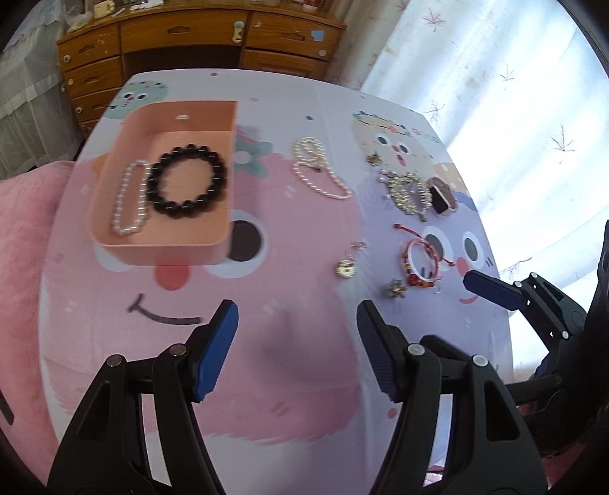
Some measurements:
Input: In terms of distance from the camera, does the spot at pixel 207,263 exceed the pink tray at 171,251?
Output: yep
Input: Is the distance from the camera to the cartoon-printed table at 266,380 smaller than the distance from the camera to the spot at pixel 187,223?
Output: yep
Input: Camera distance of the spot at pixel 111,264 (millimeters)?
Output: 168 millimeters
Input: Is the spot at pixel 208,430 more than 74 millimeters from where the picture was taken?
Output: yep
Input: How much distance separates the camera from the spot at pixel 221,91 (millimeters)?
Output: 305 millimeters
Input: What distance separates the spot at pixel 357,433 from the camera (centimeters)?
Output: 16.3 centimeters
